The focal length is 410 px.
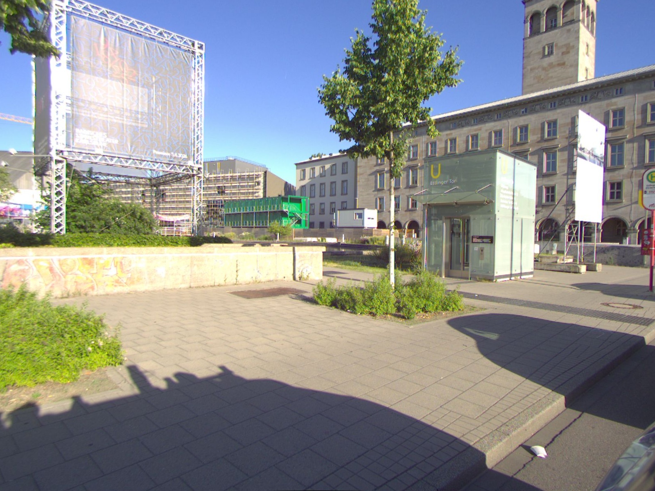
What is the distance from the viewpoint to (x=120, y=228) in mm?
14554

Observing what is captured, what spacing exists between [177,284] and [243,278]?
1.74 meters

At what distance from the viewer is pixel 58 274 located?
7.63 meters

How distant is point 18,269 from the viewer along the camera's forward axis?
282 inches

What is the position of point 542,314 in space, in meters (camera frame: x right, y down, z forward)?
(3.98, 1.23, 7.65)

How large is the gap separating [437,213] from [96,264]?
11179mm

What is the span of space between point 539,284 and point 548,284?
0.98 ft

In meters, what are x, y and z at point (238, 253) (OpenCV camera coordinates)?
(-2.25, 0.21, 10.25)

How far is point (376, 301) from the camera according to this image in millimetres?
7231

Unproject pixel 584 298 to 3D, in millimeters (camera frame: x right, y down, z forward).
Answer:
(6068, 1200, 9737)

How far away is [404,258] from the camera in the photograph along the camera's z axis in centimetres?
1960

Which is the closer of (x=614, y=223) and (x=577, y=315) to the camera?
(x=577, y=315)

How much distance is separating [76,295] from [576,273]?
17322mm

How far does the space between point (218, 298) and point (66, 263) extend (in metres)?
2.93

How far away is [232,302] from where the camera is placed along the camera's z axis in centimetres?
765

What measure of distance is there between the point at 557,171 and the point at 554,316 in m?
53.2

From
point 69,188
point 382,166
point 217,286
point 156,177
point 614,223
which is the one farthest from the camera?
point 382,166

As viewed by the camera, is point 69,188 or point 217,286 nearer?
point 217,286

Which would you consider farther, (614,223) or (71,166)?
(614,223)

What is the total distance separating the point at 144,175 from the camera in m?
19.9

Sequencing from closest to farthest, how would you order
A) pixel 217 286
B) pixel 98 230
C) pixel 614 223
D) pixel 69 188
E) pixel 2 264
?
pixel 2 264
pixel 217 286
pixel 98 230
pixel 69 188
pixel 614 223

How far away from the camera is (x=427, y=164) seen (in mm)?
15245

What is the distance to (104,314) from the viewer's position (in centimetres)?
624
